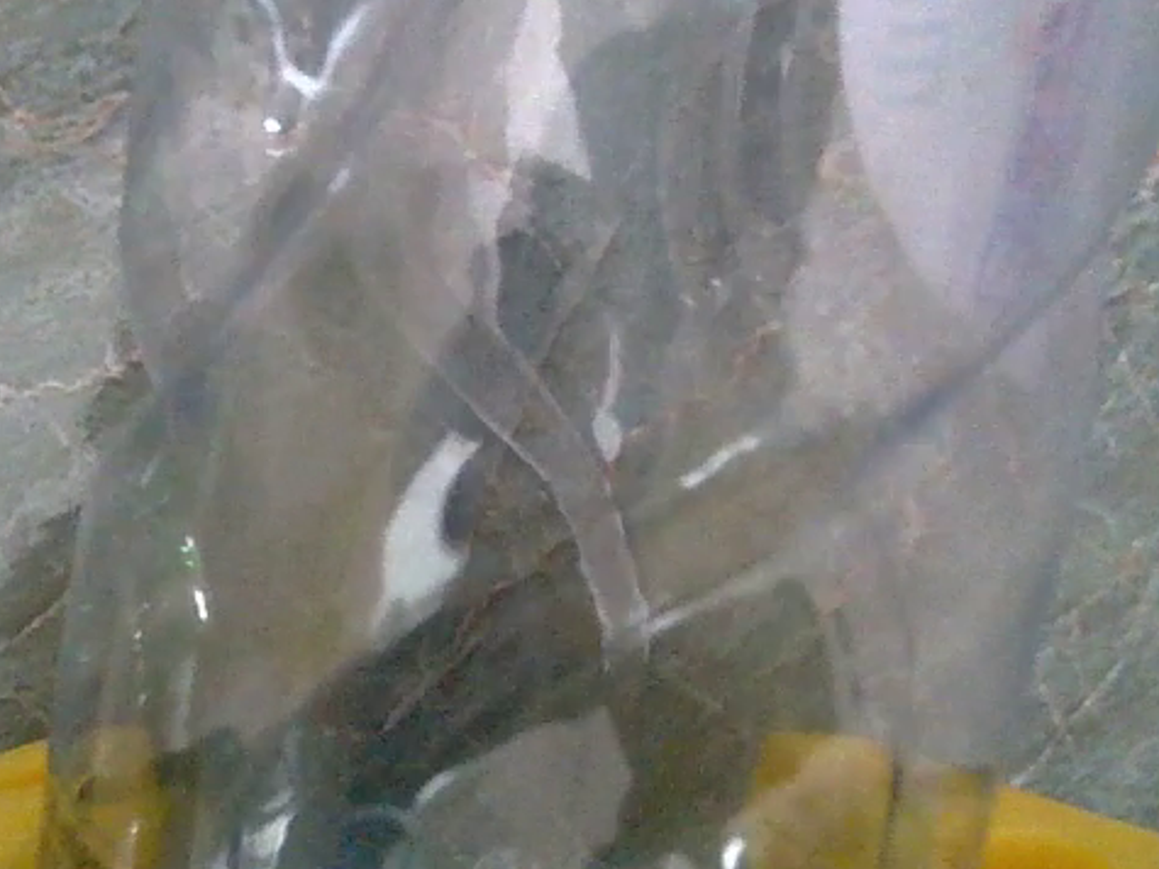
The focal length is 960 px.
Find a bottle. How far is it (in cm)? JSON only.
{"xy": [620, 213], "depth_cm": 8.9}
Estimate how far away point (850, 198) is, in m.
0.089
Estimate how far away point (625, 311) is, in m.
0.090
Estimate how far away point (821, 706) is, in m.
0.095
